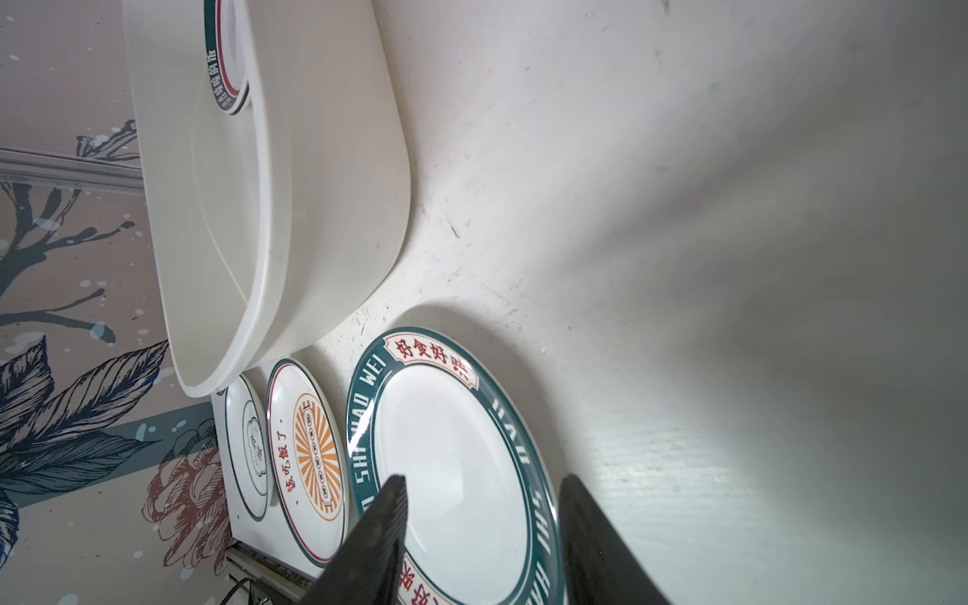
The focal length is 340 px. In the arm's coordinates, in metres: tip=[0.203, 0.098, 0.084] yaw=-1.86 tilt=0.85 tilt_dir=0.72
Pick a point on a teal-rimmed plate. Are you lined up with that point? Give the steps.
Teal-rimmed plate: at (435, 425)
Spot straight below the gripper: (591, 417)
Gap right in the image ≈ -0.097 m
Gap up in the image ≈ -0.028 m
Image right, in the arm's axes = (cos(yaw), sin(yaw)) = (cos(-1.86), sin(-1.86)) = (-0.285, -0.958)
Image up, in the arm's axes = (-sin(yaw), cos(yaw)) = (0.958, -0.285)
Move = gap right × image right + gap up × image up = -0.097 × (-0.285, -0.958) + (-0.028) × (0.958, -0.285) = (0.001, 0.101) m
Target = tip + move = (0.203, 0.098) + (0.001, 0.101) = (0.204, 0.199) m
Length of the move = √(0.001² + 0.101²) = 0.101 m
Lined up (within 0.02 m)? 0.101 ≥ 0.02, so no
